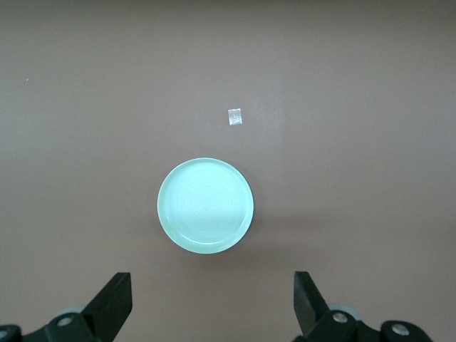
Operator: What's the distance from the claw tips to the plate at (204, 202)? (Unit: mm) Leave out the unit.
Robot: 380
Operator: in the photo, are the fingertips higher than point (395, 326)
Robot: yes
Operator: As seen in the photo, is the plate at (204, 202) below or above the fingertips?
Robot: above
